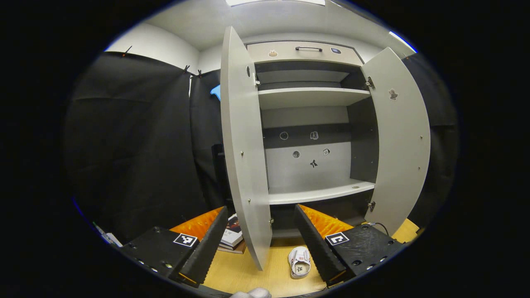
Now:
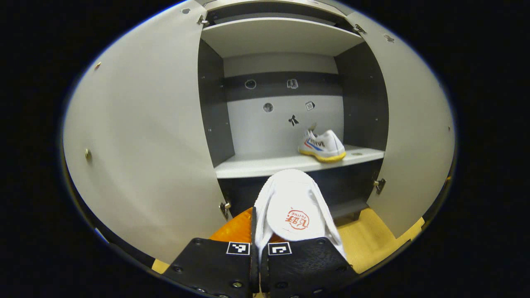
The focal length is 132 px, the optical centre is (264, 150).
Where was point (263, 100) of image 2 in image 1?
[293, 149]
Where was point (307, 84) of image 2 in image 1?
[325, 135]
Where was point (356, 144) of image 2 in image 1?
[359, 179]
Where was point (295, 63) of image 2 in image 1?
[316, 119]
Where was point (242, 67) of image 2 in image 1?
[278, 122]
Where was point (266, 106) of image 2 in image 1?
[294, 153]
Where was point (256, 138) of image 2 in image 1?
[287, 175]
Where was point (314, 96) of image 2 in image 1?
[329, 144]
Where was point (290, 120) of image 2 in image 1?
[311, 163]
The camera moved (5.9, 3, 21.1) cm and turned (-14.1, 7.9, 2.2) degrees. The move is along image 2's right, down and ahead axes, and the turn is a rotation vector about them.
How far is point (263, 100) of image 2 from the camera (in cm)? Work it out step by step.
In image 1: (293, 149)
Lens distortion: too large to triangulate
Depth by eye ~ 45.7 cm
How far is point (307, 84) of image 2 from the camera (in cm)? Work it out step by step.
In image 1: (325, 135)
Lens distortion: too large to triangulate
Depth by eye ~ 43.0 cm
